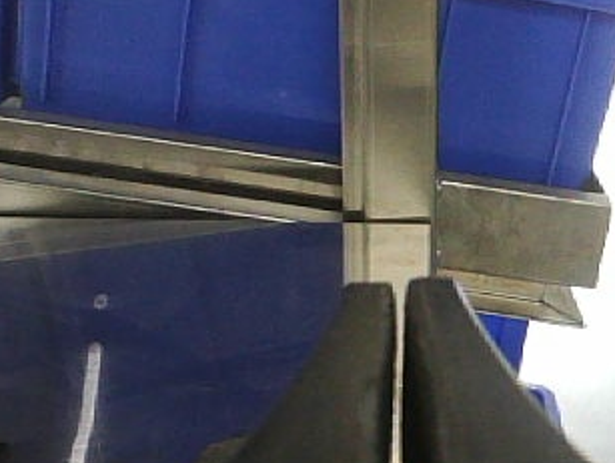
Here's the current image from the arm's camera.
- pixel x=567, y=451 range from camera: 8.3 cm
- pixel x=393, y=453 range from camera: 11.8 cm
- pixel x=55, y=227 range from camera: 67.1 cm
